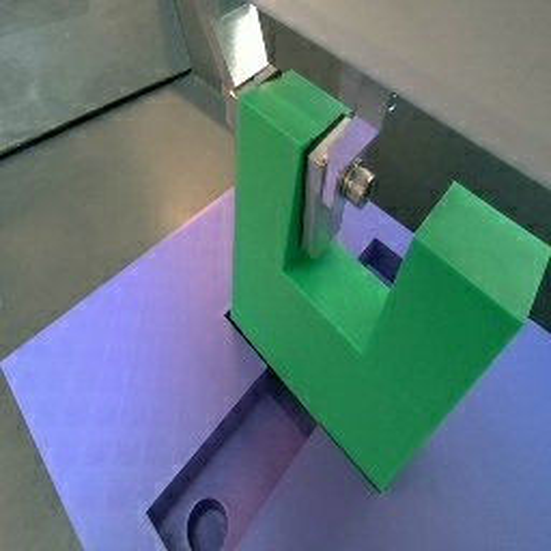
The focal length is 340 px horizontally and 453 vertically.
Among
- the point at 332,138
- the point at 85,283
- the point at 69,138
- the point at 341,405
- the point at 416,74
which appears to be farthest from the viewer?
the point at 69,138

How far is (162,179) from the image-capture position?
0.337 m

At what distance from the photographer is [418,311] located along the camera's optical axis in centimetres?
9.7

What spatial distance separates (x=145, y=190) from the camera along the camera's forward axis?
327 mm

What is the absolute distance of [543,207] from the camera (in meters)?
0.246

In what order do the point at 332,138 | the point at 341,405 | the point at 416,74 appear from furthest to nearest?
the point at 341,405 > the point at 332,138 > the point at 416,74

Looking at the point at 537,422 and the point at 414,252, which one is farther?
the point at 537,422

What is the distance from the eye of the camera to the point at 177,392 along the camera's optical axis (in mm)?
167

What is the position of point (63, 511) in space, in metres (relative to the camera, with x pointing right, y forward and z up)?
(-0.115, 0.185, -0.099)

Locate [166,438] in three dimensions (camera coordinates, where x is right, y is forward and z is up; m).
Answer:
(-0.048, 0.156, -0.057)

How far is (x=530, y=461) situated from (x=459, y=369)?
0.107m

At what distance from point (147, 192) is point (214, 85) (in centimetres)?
17.1

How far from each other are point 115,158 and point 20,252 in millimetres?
117

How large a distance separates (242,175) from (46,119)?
1.107 feet

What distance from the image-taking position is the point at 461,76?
0.204ft

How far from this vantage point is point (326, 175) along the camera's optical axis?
0.359 ft

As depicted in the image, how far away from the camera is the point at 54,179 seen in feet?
1.077

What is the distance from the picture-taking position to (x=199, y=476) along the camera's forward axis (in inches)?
6.56

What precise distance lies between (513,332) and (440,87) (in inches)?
1.91

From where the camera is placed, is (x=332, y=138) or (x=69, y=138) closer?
(x=332, y=138)

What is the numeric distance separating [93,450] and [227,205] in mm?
142

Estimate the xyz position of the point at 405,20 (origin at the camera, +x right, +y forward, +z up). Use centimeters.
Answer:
(2.7, 6.5, 3.8)

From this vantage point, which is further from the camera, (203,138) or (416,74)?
(203,138)
